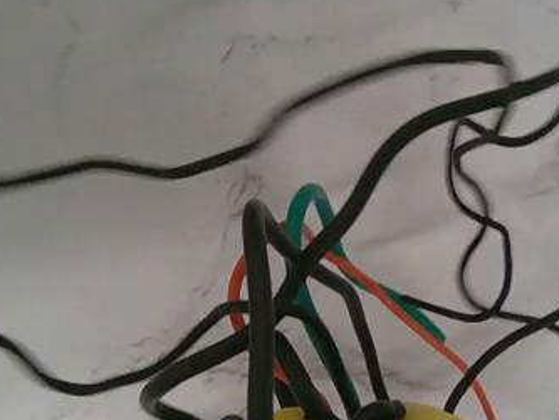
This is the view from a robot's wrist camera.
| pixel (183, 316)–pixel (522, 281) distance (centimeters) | 9.1 |
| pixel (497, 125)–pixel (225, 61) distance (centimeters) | 7.2 |
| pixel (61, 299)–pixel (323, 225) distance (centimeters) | 7.4 |
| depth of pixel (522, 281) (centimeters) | 16.6 |
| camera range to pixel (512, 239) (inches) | 6.5 |
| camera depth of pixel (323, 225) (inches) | 6.8 |
